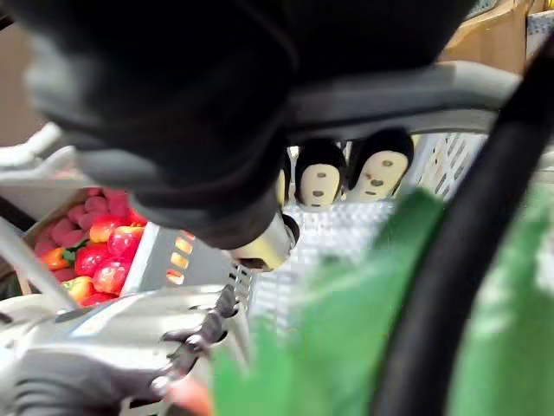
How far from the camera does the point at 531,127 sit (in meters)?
0.06

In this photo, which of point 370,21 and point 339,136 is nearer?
point 370,21

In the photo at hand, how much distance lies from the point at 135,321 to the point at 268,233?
3.57 inches

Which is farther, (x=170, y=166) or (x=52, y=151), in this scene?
(x=52, y=151)

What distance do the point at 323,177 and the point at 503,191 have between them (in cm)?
4.9

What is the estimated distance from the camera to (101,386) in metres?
0.11

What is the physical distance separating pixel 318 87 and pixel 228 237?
49 millimetres

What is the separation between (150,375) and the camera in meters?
0.11

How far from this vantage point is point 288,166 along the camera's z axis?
0.334 ft

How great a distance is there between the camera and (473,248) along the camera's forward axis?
0.06 m

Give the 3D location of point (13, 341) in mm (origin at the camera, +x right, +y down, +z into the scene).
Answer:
(-134, 64, 133)

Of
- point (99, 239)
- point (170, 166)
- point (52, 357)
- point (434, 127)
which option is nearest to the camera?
point (170, 166)

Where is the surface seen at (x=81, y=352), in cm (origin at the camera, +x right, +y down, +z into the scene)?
(-8.4, 6.0, 11.6)

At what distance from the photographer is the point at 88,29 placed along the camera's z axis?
0.04 metres

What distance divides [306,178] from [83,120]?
68mm

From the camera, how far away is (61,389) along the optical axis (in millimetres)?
110

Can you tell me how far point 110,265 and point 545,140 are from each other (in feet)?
2.22

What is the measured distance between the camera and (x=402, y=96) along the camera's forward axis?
7.0 cm

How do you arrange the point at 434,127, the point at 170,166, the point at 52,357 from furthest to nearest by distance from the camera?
the point at 52,357, the point at 434,127, the point at 170,166

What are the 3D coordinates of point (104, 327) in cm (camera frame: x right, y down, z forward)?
(-8.2, 5.4, 12.8)

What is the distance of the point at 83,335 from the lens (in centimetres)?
12.4

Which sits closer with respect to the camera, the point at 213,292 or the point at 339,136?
the point at 339,136
